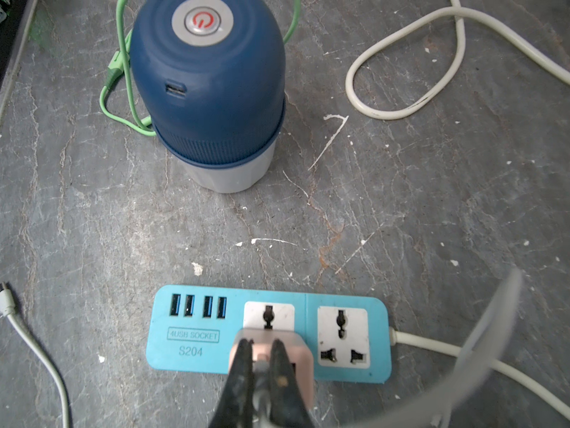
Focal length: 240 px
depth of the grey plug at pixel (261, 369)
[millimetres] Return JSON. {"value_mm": 80}
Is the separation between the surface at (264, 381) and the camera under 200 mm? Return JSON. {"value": true}
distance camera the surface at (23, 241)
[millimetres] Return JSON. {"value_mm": 180}
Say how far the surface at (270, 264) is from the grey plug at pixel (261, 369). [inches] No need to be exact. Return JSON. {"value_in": 5}
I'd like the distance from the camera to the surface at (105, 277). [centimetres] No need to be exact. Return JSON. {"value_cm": 18}
